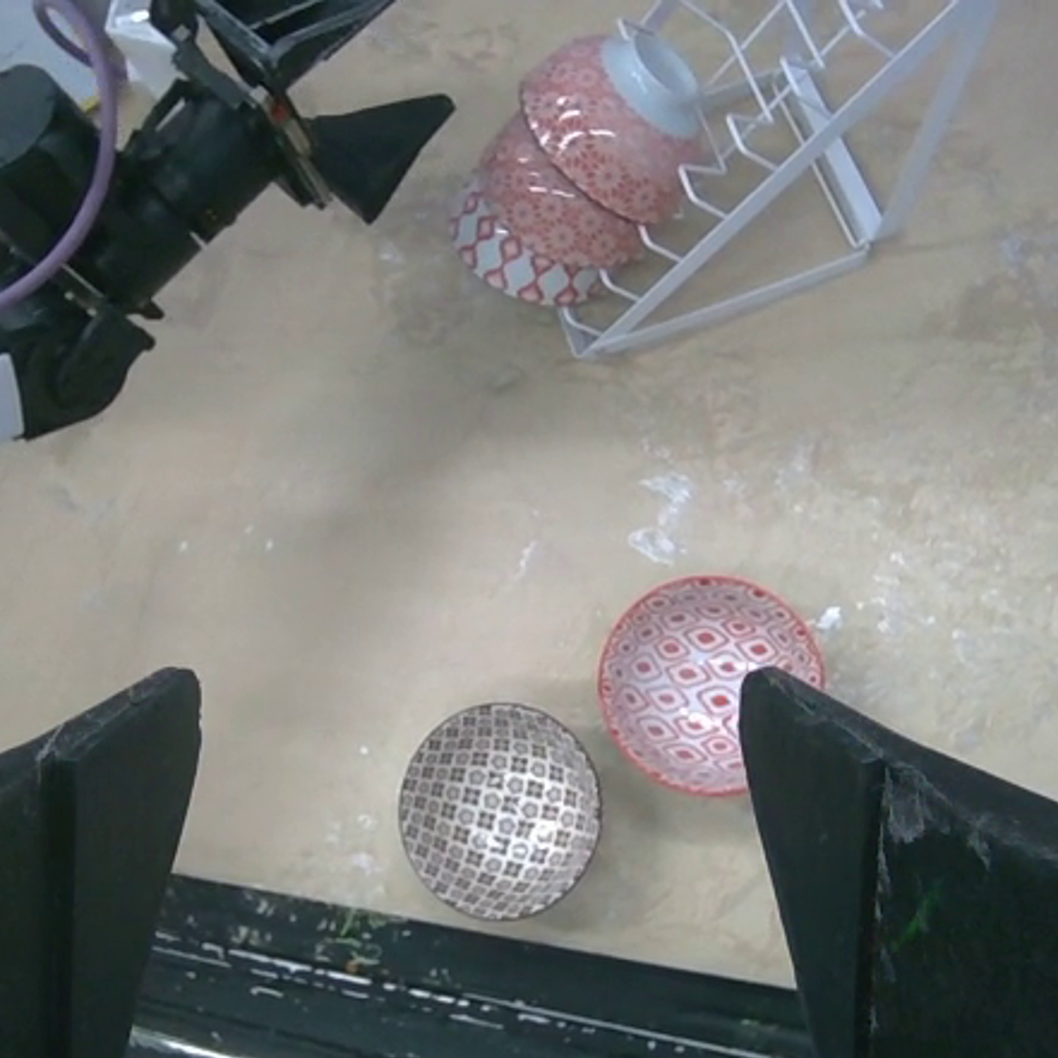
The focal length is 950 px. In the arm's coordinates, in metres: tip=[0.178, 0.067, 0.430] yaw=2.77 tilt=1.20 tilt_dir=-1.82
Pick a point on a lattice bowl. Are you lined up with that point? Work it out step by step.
Lattice bowl: at (502, 809)
Going straight down, the gripper lands at: (690, 815)
Offset right in the picture ≈ -0.100 m
Offset up in the picture ≈ 0.003 m
Picture right, in the arm's axes = (cos(yaw), sin(yaw)) = (cos(2.77), sin(2.77)) = (-0.932, 0.363)
Picture up, in the arm's axes = (-sin(yaw), cos(yaw)) = (-0.363, -0.932)
Move = offset right * picture right + offset up * picture up = -0.100 * (-0.932, 0.363) + 0.003 * (-0.363, -0.932) = (0.092, -0.039) m
Goal = tip + move = (0.178, 0.067) + (0.092, -0.039) = (0.270, 0.028) m
Distance to move = sqrt(0.092^2 + (-0.039)^2) = 0.100 m
Lined up (within 0.02 m)? 0.100 >= 0.02, so no
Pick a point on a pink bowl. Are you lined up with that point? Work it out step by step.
Pink bowl: at (711, 682)
Going straight down, the gripper lands at: (690, 815)
Offset right in the picture ≈ 0.019 m
Offset up in the picture ≈ 0.071 m
Picture right, in the arm's axes = (cos(yaw), sin(yaw)) = (cos(2.77), sin(2.77)) = (-0.932, 0.363)
Picture up, in the arm's axes = (-sin(yaw), cos(yaw)) = (-0.363, -0.932)
Move = offset right * picture right + offset up * picture up = 0.019 * (-0.932, 0.363) + 0.071 * (-0.363, -0.932) = (-0.043, -0.059) m
Goal = tip + move = (0.178, 0.067) + (-0.043, -0.059) = (0.135, 0.008) m
Distance to move = sqrt((-0.043)^2 + (-0.059)^2) = 0.073 m
Lined up (within 0.02 m)? 0.073 >= 0.02, so no
